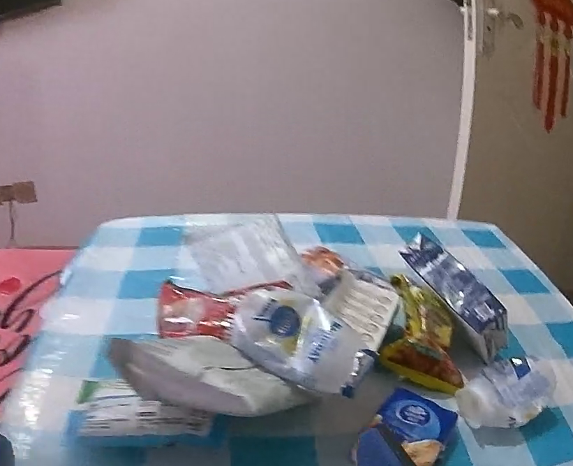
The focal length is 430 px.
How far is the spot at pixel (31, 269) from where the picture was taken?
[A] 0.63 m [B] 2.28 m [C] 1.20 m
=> A
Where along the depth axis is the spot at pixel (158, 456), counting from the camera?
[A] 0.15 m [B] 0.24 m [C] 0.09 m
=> B
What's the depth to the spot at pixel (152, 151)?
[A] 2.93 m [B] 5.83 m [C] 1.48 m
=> C
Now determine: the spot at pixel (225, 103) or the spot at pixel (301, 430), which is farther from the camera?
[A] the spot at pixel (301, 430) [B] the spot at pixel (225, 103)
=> B
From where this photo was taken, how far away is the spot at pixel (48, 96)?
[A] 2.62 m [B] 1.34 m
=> B
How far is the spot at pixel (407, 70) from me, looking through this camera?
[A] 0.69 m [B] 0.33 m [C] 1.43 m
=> C
